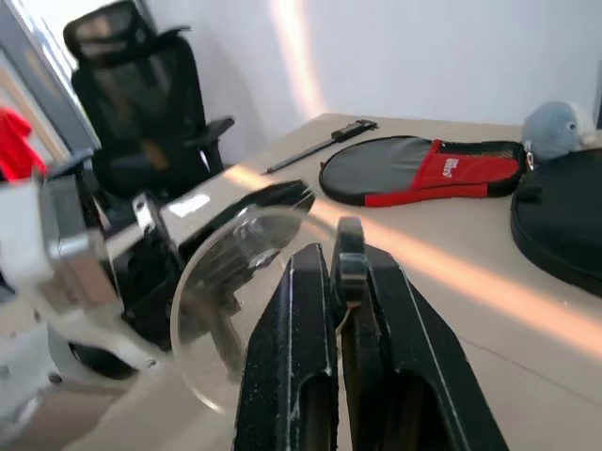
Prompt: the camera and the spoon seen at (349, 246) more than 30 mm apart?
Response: Yes

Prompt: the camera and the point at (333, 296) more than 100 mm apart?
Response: No

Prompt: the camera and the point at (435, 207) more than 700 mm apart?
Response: No

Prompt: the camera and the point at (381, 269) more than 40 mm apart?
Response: Yes

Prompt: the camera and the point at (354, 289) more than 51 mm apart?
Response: Yes

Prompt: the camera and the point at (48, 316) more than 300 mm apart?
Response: No

